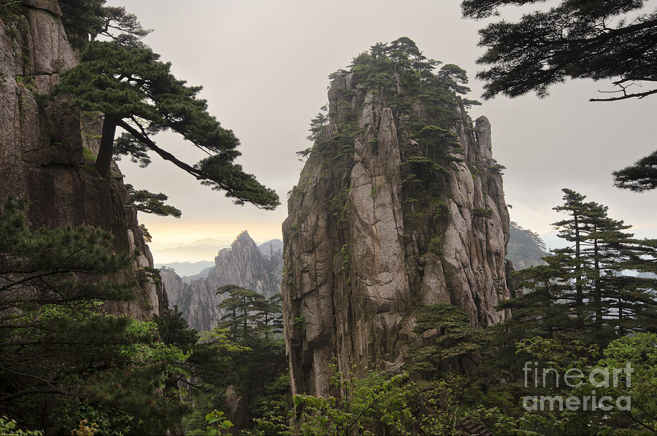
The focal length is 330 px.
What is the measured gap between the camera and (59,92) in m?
9.21

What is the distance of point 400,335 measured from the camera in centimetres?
2177

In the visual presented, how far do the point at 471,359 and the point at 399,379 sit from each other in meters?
14.5

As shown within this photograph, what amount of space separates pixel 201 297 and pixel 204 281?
5.82 meters

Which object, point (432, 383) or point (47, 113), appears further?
point (432, 383)

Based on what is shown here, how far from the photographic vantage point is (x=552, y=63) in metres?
6.36

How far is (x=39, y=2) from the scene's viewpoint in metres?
10.4

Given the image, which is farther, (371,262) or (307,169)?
(307,169)

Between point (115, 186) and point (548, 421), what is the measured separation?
48.5ft

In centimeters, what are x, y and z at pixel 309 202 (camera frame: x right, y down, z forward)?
(-181, -152, 3162)

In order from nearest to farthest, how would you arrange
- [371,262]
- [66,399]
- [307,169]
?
[66,399] → [371,262] → [307,169]

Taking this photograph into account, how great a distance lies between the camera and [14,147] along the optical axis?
843 centimetres

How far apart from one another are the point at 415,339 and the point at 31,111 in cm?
2078

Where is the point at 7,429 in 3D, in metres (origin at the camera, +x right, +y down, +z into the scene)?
(-4.22, 2.79, 4.28)

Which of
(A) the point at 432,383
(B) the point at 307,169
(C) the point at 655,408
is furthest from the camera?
(B) the point at 307,169

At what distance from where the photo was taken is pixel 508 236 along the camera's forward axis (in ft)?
113

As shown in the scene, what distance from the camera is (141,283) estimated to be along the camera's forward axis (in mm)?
13016

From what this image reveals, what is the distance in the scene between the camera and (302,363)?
93.4 feet

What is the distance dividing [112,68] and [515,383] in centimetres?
1904

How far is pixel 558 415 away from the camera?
6.85m

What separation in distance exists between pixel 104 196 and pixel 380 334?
18.3 m

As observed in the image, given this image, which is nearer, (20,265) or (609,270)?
(20,265)

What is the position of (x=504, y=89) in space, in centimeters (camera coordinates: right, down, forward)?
(375, -276, 696)
